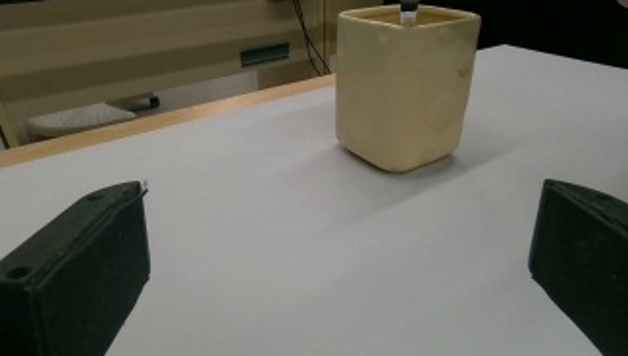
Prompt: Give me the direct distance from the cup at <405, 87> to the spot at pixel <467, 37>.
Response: ~6 cm

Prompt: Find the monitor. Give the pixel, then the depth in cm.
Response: I can't find the monitor in this picture.

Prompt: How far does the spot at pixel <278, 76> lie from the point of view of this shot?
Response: Looks like 175 cm.

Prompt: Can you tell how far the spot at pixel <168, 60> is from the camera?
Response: Estimated at 141 cm.

